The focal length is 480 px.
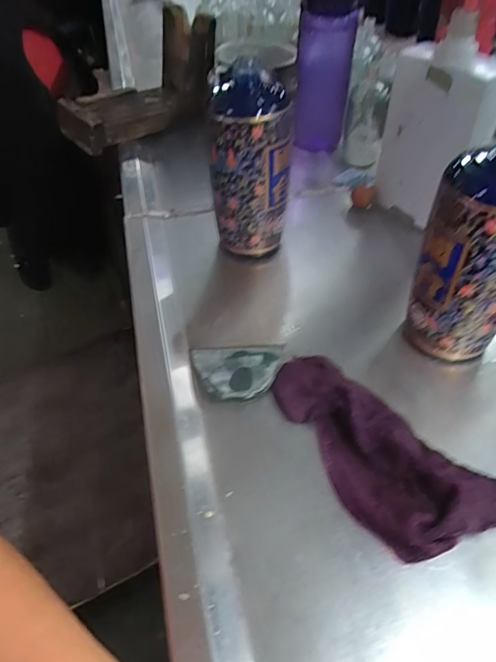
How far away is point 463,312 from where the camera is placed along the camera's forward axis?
1.236 feet

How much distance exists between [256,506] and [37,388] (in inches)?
37.56

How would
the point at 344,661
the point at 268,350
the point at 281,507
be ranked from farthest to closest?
the point at 268,350, the point at 281,507, the point at 344,661

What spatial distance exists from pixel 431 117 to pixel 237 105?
20.7 cm

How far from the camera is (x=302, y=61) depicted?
0.65 metres

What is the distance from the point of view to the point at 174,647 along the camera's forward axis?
0.886ft

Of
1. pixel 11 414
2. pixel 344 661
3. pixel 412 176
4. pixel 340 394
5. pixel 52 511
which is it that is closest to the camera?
pixel 344 661

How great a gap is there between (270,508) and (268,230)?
292 millimetres

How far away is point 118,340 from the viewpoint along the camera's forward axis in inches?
47.63

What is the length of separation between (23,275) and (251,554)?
1133 millimetres

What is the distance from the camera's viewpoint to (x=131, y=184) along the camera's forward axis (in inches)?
29.39

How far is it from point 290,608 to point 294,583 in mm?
15

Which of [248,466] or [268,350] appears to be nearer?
[248,466]

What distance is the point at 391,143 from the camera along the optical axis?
1.821 feet

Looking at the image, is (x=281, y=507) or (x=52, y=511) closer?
(x=281, y=507)

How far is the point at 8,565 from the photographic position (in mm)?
270

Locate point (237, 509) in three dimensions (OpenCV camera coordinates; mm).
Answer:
(-7, 125, 335)

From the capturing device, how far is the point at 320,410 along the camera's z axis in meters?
0.38

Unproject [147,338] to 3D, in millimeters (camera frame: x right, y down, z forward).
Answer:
(-143, 10, 678)

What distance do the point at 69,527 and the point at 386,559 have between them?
79.2 cm

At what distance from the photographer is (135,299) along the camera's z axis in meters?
0.65

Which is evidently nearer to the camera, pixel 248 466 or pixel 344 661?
pixel 344 661

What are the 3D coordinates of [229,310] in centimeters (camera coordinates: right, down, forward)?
(-2.2, -2.4, 55.7)
